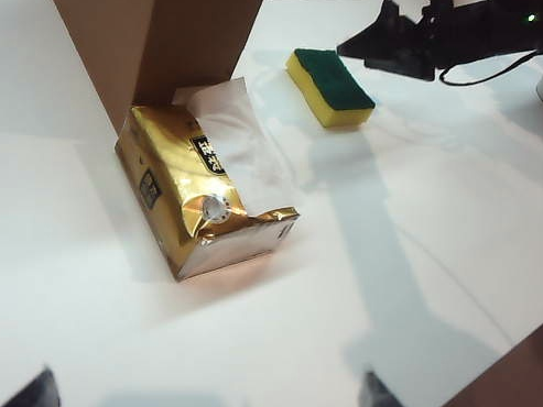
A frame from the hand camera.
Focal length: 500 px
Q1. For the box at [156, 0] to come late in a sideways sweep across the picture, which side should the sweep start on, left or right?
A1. right

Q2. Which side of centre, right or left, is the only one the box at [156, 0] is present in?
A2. left

